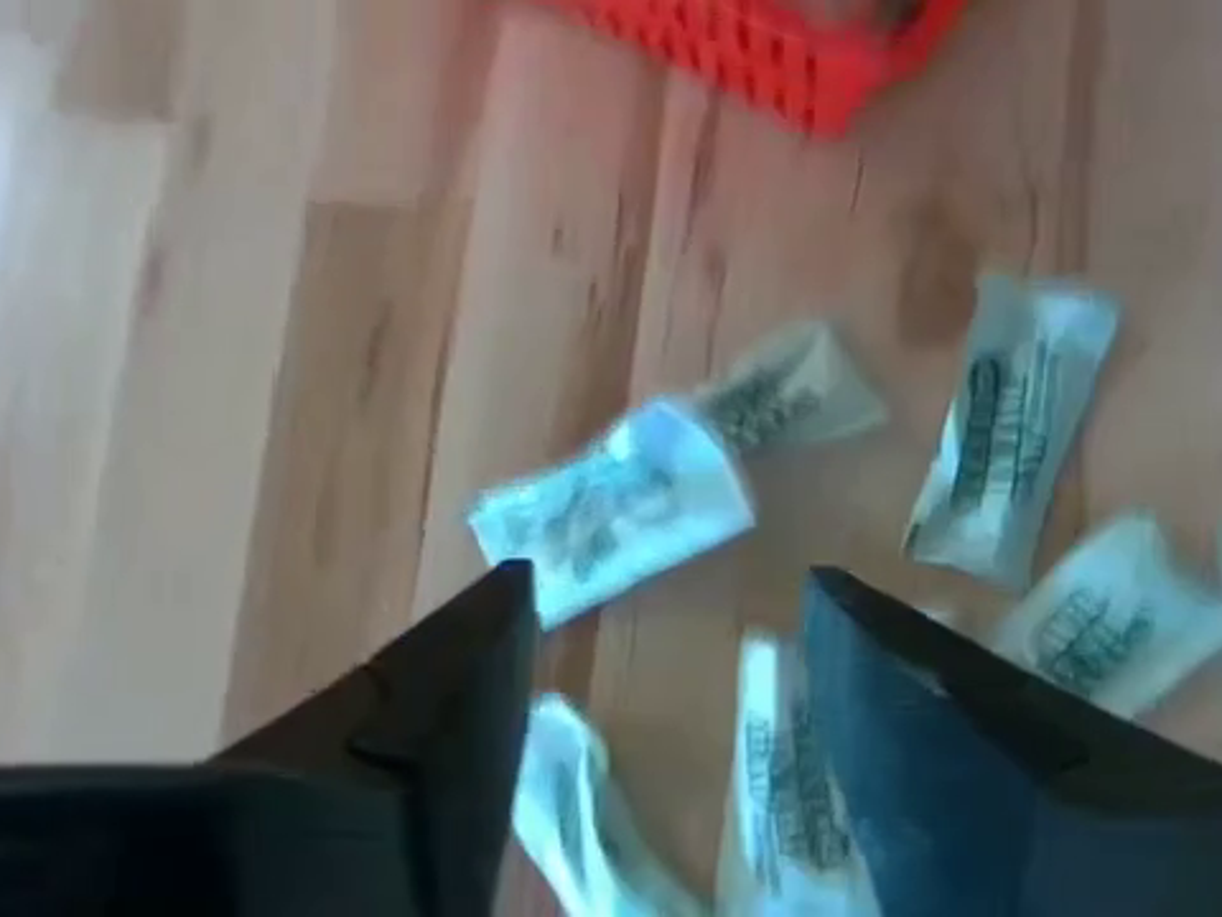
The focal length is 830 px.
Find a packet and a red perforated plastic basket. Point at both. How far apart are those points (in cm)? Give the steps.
Packet: at (1045, 322), depth ≈ 17.3 cm
Red perforated plastic basket: at (808, 67), depth ≈ 16.0 cm
Gap across the image ≈ 7.1 cm
Depth gap = 17.3 − 16.0 = 1.3 cm
Total distance = √(gap across the image² + depth gap²) = √(7.1² + 1.3²) = 7.2 cm
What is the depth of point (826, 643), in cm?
9.7
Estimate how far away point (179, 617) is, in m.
0.20
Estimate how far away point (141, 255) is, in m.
0.21
